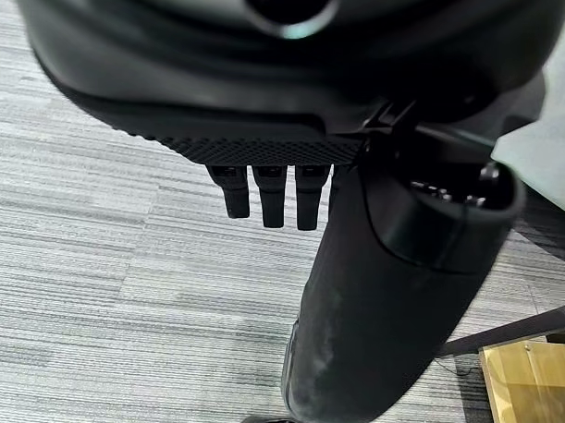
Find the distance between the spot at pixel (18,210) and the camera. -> Approx. 58 cm
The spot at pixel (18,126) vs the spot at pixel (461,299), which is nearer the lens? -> The spot at pixel (461,299)
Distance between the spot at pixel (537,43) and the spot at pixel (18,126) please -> Approx. 91 cm
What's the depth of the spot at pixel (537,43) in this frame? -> Approx. 4 cm
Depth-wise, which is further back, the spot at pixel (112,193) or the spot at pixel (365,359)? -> The spot at pixel (112,193)
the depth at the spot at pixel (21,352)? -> Approx. 47 cm
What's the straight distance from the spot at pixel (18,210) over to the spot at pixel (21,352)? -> Approx. 27 cm
